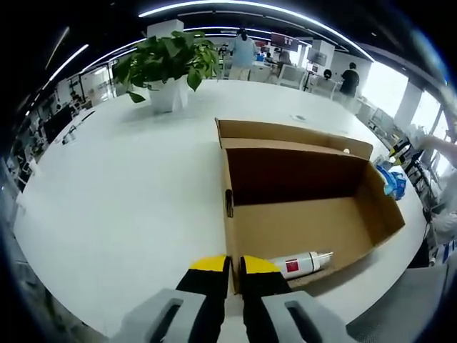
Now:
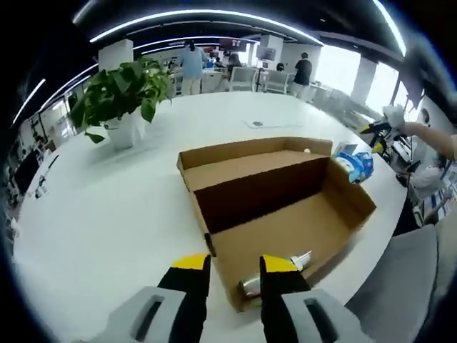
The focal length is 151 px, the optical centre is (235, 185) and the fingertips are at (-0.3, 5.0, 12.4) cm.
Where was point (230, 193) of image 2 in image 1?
[265, 163]
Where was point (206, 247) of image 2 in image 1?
[225, 209]
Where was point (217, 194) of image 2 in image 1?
[251, 160]
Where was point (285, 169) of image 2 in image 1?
[323, 156]
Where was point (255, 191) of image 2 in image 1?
[289, 171]
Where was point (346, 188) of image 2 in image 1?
[380, 199]
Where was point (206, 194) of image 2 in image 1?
[239, 156]
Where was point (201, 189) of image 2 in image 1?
[235, 148]
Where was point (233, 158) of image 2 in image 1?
[273, 139]
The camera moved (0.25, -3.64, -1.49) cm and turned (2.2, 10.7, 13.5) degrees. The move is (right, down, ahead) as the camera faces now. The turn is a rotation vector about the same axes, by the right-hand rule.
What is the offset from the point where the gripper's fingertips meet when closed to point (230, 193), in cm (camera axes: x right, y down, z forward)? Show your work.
In image 1: (265, 163)
Lens distortion: small
With the camera's turn undone = (265, 163) rotated by (-2.2, -10.7, -13.5) degrees = (231, 166)
Shift in y = 166 - 193 = -27 px
Pixels from centre = 166 - 185 = -19 px
Depth = (focal length * move down - pixels from centre * move ahead) / shift = (151 * (-3.64) - (-19) * (-1.49)) / (-27) = (-549.64 - 28.31) / (-27) = -577.95 / (-27) = 21.4 cm
Right of the camera = (x - centre x) * depth / focal length = (230 - 235) * 21.4 / 151 = -0.7 cm
Down from the camera = (y - centre y) * depth / focal length = (193 - 185) * 21.4 / 151 = 1.1 cm
From the fingertips = (right, down, depth) - fingertips = (-0.7, 1.1, 21.4) - (-0.3, 5.0, 12.4) = (-0.4, -3.9, 9.0) cm
Between the fingers? no
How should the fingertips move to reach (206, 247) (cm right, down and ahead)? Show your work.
In image 1: (225, 209)
Lens distortion: too large to triangulate
Estimated depth ~ 22.6 cm
Right of the camera ~ -4.6 cm
Down from the camera ~ 10.0 cm
From the fingertips = (right, down, depth) - fingertips = (-4.6, 10.0, 22.6) - (-0.3, 5.0, 12.4) = (-4.3, 5.0, 10.2) cm
Between the fingers? no
